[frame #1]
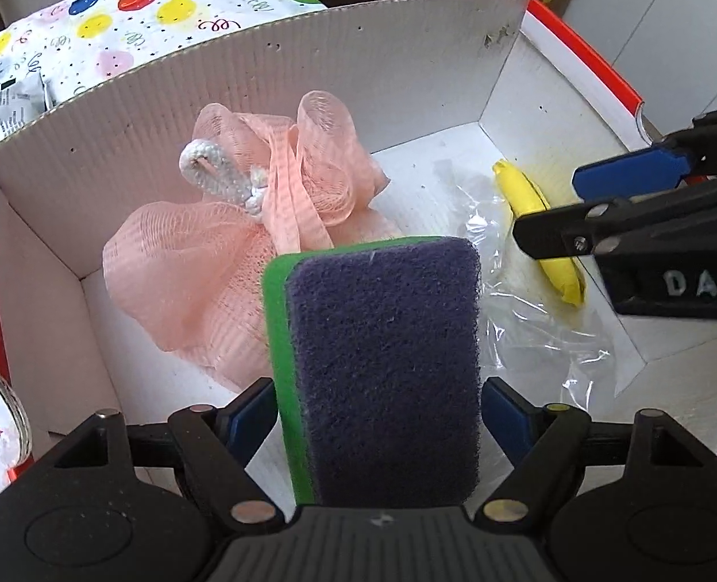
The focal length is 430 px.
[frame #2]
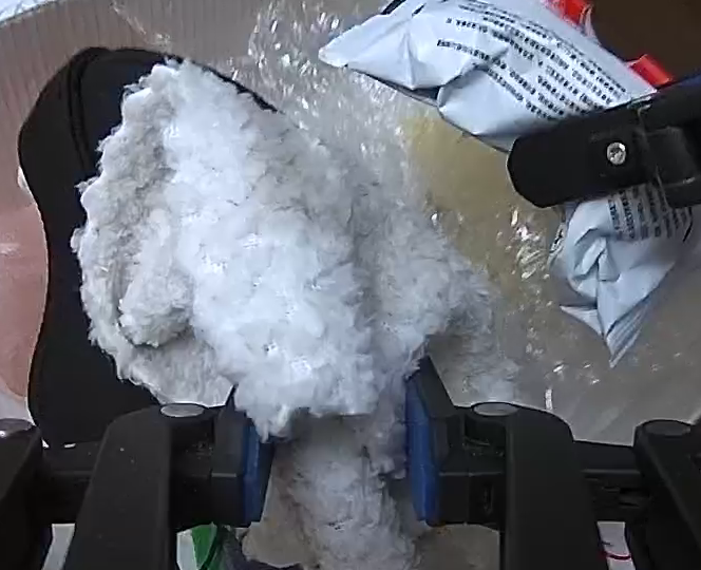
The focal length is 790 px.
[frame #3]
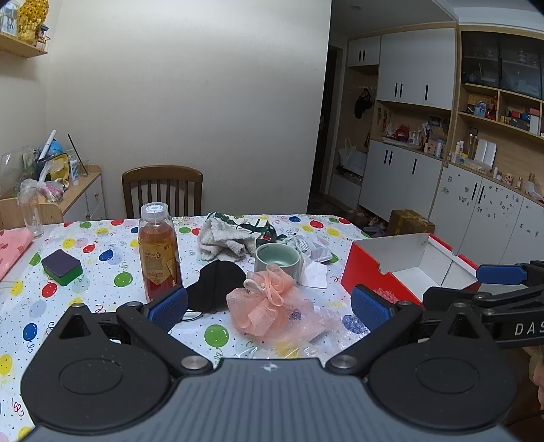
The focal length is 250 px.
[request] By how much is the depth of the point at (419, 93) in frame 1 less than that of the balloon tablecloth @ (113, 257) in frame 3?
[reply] 30.8 cm
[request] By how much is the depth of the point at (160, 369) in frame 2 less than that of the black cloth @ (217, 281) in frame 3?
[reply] 33.7 cm
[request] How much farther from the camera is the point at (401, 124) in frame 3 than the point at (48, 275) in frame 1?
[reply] 237.3 cm
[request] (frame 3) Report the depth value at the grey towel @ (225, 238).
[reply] 58.4 cm
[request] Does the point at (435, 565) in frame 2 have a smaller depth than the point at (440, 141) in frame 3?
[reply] yes
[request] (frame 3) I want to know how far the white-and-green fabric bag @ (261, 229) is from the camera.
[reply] 71.0 cm
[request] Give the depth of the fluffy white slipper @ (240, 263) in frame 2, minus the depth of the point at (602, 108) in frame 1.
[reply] -5.9 cm
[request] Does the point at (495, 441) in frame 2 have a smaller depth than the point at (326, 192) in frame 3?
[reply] yes
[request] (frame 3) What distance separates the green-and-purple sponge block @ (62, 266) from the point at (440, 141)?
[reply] 266.4 cm
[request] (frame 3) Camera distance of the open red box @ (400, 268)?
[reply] 61.0 cm
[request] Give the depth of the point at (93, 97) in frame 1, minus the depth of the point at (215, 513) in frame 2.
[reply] 3.0 cm
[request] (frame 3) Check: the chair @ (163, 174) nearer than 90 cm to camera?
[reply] no
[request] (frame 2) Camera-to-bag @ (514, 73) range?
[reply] 18.6 cm
